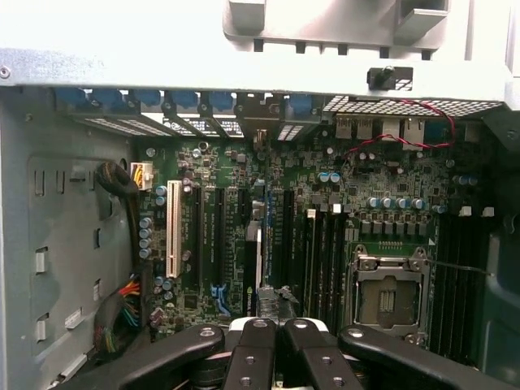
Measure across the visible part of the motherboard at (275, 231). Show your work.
Physical span ≈ 27.2 cm
Opposite edges: (140, 228), (438, 236)
Span in pixels = sqrt((438 - 140)^2 + (236 - 228)^2) = 298 px
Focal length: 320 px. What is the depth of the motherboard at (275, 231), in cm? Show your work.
Depth = focal length * physical span / span in pixels = 320 * 27.2 / 298 = 29.2 cm
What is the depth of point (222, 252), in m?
0.291
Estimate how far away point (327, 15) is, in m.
0.295
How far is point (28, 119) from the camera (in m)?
0.159
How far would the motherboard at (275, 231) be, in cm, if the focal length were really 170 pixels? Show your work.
Depth = focal length * physical span / span in pixels = 170 * 27.2 / 298 = 15.5 cm
